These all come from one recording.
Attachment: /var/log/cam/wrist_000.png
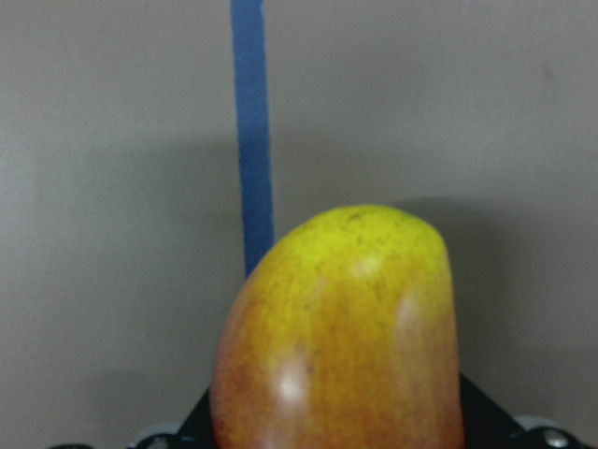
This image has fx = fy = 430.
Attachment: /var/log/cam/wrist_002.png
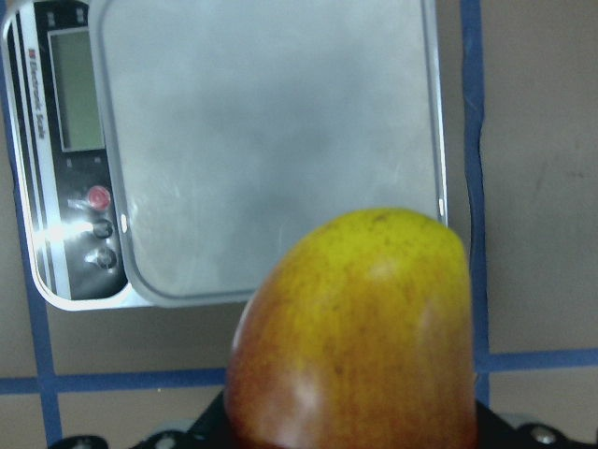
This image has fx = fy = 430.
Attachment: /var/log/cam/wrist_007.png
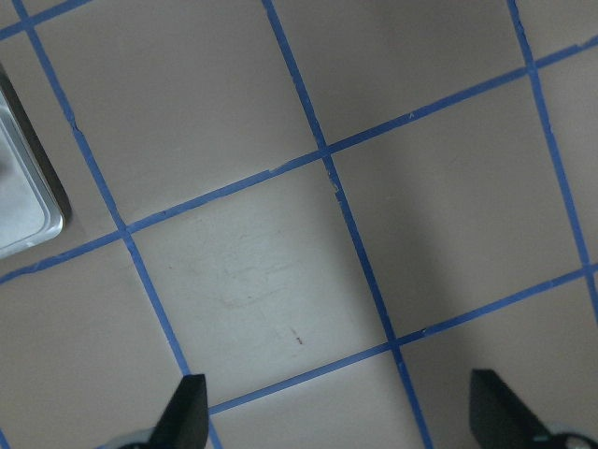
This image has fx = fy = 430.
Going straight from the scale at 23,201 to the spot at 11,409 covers 26.2 cm.
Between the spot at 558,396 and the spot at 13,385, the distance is 65.4 cm.
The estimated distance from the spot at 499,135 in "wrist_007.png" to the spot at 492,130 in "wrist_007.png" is 0.9 cm.
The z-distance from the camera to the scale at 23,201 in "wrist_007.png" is 44.3 cm.
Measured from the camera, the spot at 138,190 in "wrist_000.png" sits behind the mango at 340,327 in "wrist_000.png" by 4.5 cm.
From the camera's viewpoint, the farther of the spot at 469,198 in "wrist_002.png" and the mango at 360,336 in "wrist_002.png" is the spot at 469,198 in "wrist_002.png".
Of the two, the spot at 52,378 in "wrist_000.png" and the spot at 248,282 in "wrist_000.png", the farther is the spot at 52,378 in "wrist_000.png".
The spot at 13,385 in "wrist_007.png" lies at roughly 51.1 cm from the camera.
